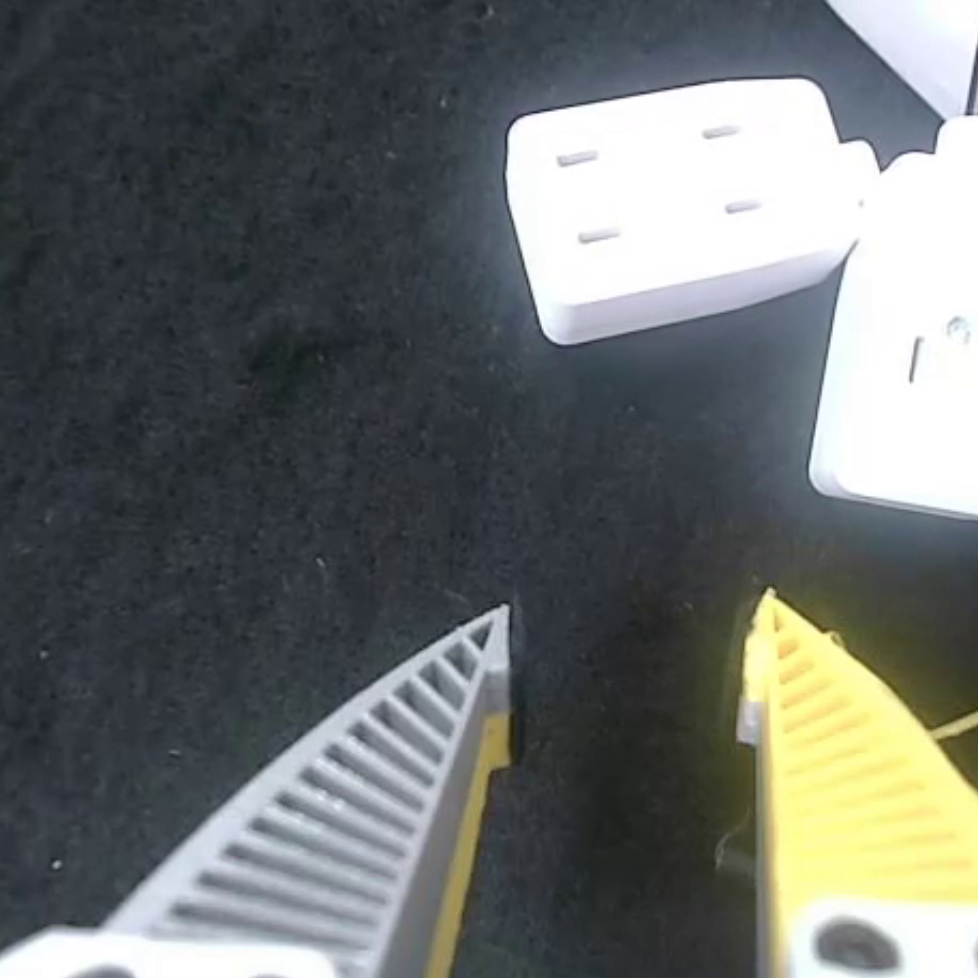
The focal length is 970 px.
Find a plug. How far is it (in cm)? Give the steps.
Position in the image: (677, 204)
Edges: (518, 237), (873, 160)
Span in pixels = √((873 − 518)² + (237 − 160)²) = 363 px
Physical span ≈ 5.2 cm
Distance from the camera = focal length × physical span / span in pixels = 970 × 5.2 / 363 = 13.9 cm
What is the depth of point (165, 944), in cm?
7.7
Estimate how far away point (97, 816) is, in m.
0.142
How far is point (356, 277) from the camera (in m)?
0.156
